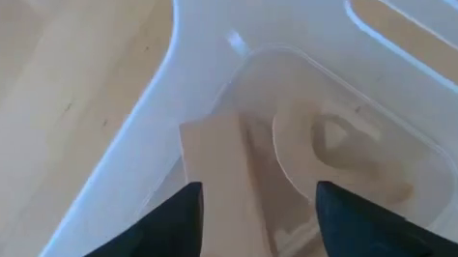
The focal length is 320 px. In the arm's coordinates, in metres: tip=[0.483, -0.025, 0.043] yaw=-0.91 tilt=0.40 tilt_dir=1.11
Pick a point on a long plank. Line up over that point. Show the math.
Long plank: at (226, 215)
Spot straight below the gripper: (268, 185)
Gap right in the image ≈ -0.016 m
Gap up in the image ≈ -0.011 m
Image right, in the arm's axes = (cos(yaw), sin(yaw)) = (cos(-0.91), sin(-0.91)) = (0.614, -0.790)
Image up, in the arm's axes = (-sin(yaw), cos(yaw)) = (0.790, 0.614)
Move = gap right × image right + gap up × image up = -0.016 × (0.614, -0.790) + (-0.011) × (0.790, 0.614) = (-0.019, 0.006) m
Target = tip + move = (0.483, -0.025) + (-0.019, 0.006) = (0.464, -0.019) m
Distance to move = √((-0.019)² + 0.006²) = 0.01992 m
Already lined up (within 0.02 m)? 0.01992 < 0.02, so yes
